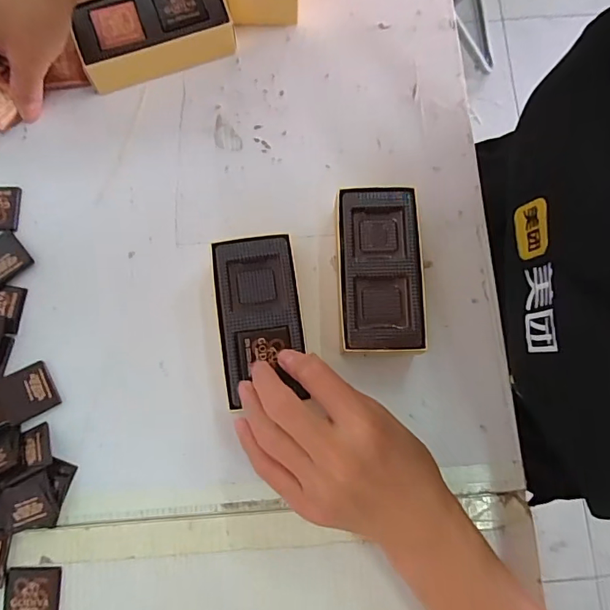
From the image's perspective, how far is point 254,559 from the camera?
11.72 inches

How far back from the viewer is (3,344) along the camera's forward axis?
1.038ft

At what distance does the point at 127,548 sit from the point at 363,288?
232mm

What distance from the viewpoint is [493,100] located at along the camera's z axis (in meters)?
1.24

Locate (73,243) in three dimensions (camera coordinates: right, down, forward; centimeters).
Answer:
(-17.2, -4.6, 33.8)

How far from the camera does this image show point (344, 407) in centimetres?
24.6

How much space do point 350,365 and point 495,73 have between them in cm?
118.1

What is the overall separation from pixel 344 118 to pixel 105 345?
9.83 inches

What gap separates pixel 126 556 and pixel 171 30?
371 millimetres

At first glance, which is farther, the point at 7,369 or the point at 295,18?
the point at 295,18

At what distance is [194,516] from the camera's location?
0.30 meters

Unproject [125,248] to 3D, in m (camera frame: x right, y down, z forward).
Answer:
(-0.133, -0.042, 0.340)

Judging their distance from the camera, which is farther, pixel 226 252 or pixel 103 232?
pixel 103 232

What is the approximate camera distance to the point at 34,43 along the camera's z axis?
294 millimetres

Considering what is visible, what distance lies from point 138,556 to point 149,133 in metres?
0.31

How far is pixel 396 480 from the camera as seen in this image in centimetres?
23.9

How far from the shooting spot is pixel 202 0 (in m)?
0.35

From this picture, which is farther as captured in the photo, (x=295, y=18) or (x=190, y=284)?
(x=295, y=18)

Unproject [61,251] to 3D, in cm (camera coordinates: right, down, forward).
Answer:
(-18.0, -3.9, 33.6)

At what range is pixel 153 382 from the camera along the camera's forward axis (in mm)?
320

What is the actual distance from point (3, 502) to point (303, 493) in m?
0.20
